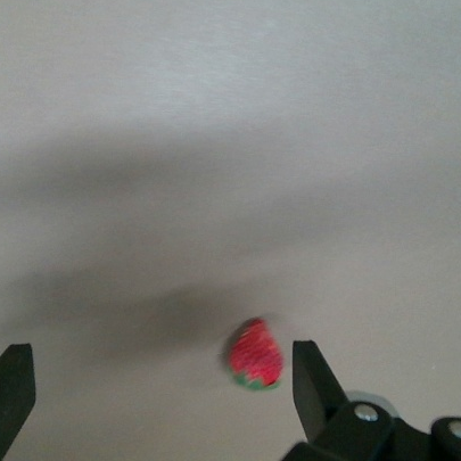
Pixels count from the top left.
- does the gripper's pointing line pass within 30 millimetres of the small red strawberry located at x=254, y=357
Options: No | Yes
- No
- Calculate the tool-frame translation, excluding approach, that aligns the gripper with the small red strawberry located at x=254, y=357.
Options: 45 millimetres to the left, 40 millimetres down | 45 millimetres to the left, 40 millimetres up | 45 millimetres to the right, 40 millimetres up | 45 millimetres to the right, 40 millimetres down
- 45 millimetres to the right, 40 millimetres down
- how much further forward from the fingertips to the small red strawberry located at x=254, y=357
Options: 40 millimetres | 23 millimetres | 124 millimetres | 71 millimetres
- 71 millimetres
